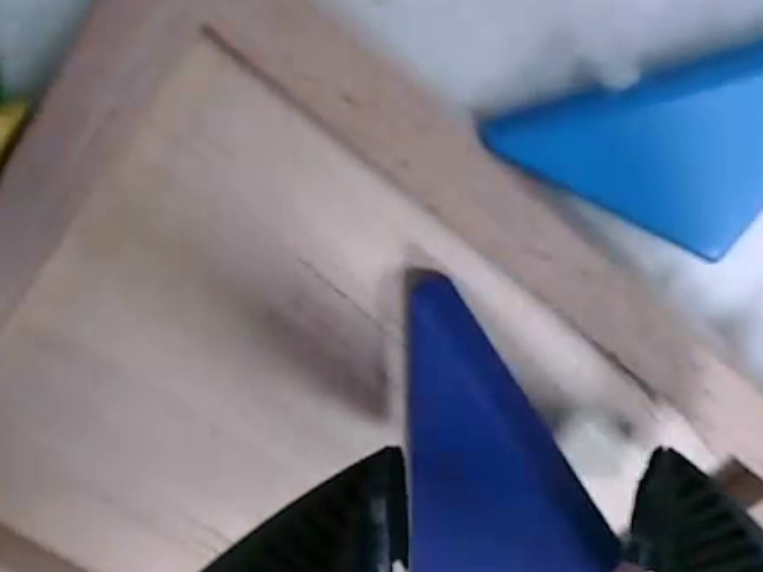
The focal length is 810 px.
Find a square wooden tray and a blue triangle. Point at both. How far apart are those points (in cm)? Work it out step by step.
Square wooden tray: at (155, 346), depth ≈ 12.4 cm
Blue triangle: at (686, 150), depth ≈ 9.4 cm
Offset in the image plane ≈ 7.6 cm
Depth offset = 12.4 − 9.4 = 3.0 cm
Straight-line distance = √(offset in the image plane² + depth offset²) = √(7.6² + 3.0²) = 8.2 cm
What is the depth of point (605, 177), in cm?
9.7
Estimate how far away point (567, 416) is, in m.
0.12
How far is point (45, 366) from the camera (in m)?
0.13
